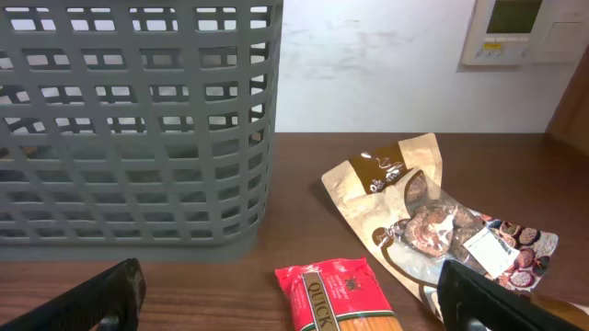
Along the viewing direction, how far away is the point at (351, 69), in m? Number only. 0.568
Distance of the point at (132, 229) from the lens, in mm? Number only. 274
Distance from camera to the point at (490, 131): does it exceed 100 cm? No
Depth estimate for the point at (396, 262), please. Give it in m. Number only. 0.318
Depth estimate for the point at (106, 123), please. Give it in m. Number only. 0.211
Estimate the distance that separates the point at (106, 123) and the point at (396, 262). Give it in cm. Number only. 29.8
